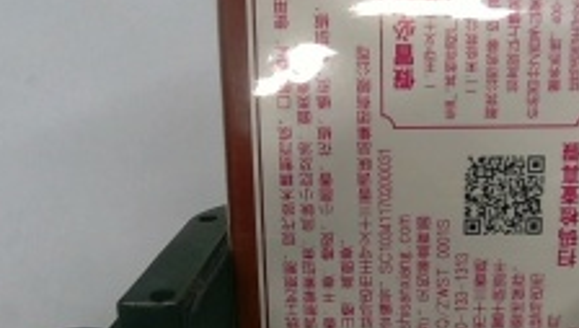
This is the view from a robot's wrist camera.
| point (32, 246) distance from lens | 176 millimetres |
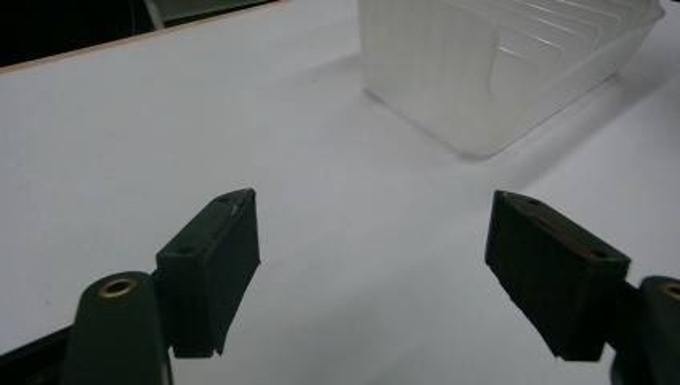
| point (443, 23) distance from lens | 191 millimetres |
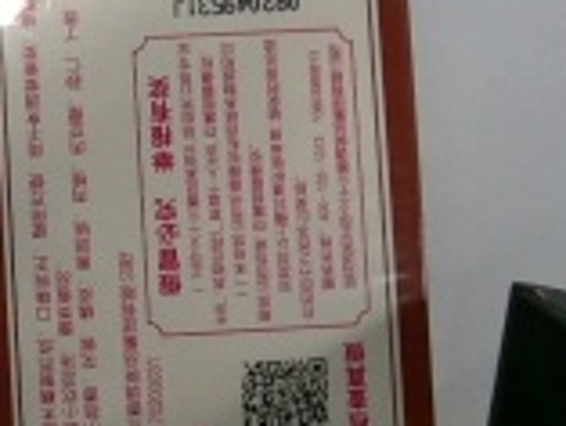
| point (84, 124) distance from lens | 104 millimetres |
